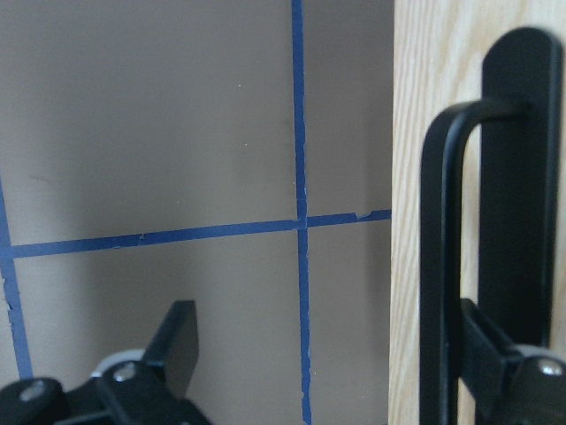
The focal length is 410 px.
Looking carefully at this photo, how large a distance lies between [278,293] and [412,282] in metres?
0.187

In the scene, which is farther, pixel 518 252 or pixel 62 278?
pixel 62 278

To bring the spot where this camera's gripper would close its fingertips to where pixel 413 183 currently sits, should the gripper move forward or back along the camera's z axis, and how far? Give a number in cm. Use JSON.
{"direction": "forward", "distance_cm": 5.6}

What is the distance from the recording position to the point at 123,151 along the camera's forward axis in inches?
12.88

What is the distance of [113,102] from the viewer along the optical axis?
12.56 inches

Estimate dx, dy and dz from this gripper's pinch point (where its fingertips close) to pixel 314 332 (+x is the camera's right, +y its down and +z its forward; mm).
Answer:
(12, 80, 246)

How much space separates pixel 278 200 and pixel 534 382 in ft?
0.945

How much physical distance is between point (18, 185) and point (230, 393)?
255 millimetres

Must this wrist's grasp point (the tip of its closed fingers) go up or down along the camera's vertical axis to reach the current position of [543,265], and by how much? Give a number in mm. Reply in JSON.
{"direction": "up", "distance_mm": 21}

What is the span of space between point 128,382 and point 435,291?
0.093 m

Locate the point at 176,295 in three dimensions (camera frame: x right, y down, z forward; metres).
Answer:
(-0.099, 0.073, 0.359)

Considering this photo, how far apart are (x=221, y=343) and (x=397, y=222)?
0.225 meters

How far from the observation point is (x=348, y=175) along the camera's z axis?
386 millimetres

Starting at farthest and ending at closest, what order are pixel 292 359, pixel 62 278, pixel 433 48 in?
pixel 292 359 → pixel 62 278 → pixel 433 48

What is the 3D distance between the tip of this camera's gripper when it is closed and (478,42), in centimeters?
12.6

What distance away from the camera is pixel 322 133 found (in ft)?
1.219

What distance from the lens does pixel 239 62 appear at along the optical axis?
340 mm

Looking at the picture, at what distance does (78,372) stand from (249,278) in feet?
0.534

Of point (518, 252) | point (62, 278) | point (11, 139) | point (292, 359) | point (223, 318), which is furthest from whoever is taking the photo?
point (292, 359)

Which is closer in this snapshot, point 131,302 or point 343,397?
point 131,302

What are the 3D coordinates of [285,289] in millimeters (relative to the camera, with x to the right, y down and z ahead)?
(-5, 74, 388)

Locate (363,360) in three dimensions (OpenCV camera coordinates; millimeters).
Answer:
(76, 154, 428)

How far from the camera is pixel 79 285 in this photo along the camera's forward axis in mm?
335

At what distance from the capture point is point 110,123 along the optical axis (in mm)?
321

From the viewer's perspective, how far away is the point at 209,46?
13.06 inches

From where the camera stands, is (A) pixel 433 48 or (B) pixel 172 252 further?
(B) pixel 172 252

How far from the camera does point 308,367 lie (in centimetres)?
41.0
